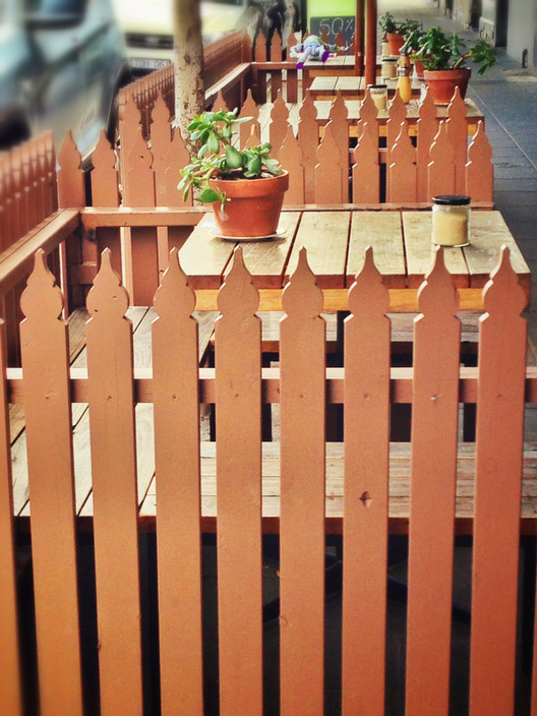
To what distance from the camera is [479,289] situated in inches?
136

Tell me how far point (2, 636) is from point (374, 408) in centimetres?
103

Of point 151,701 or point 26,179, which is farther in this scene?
point 26,179

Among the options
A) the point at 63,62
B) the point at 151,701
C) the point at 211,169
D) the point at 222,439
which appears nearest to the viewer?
the point at 222,439

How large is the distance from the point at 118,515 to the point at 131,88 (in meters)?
5.78

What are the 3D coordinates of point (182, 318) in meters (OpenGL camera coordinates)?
(-0.19, 0.09, -2.46)

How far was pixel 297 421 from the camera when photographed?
248 cm

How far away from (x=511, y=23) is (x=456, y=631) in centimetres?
2186

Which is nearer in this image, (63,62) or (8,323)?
(8,323)

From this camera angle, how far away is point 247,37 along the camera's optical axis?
13.5 metres

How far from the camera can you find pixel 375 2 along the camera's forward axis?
812 centimetres

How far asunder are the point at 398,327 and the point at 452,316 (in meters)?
2.13

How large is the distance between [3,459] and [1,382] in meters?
0.18

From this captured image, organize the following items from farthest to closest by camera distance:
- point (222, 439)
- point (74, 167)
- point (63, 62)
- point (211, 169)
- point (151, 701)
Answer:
point (63, 62) → point (74, 167) → point (211, 169) → point (151, 701) → point (222, 439)

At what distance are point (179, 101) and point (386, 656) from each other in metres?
3.08

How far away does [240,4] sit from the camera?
1750 centimetres

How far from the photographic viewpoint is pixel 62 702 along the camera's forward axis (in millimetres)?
2693

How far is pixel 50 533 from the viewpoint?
2.60 metres

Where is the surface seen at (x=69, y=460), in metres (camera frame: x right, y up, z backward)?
(-0.45, -0.23, -2.56)

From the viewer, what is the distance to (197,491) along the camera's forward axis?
255cm

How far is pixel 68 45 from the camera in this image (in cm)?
859

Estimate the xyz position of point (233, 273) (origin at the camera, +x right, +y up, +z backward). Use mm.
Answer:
(-75, 182, -2422)

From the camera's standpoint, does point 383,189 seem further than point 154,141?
Yes
